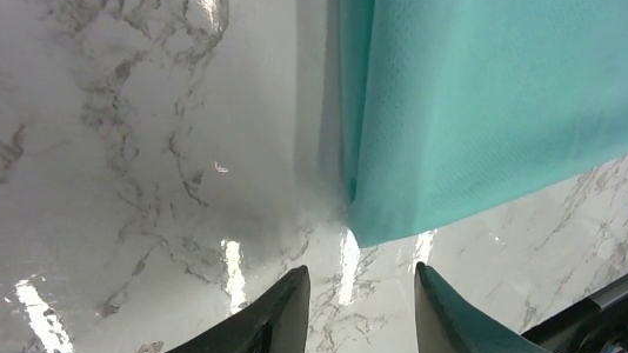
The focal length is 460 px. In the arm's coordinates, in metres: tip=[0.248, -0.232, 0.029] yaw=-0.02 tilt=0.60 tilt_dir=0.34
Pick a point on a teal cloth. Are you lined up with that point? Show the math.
Teal cloth: pixel (513, 61)
Going straight down, the gripper lands at: (324, 237)
Error right in the image ≈ 0.073 m
Error up in the image ≈ 0.051 m
Image right, in the arm's axes = (cos(yaw), sin(yaw)) = (cos(-0.02), sin(-0.02)) = (1.000, -0.020)
Image up, in the arm's axes = (-sin(yaw), cos(yaw)) = (0.020, 1.000)
Move = error right × image right + error up × image up = 0.073 × (1.000, -0.020) + 0.051 × (0.020, 1.000) = (0.074, 0.050) m
Goal = tip + move = (0.248, -0.232) + (0.074, 0.050) = (0.322, -0.182) m
Distance to move = √(0.074² + 0.050²) = 0.089 m
Lined up (within 0.02 m)? 0.089 ≥ 0.02, so no
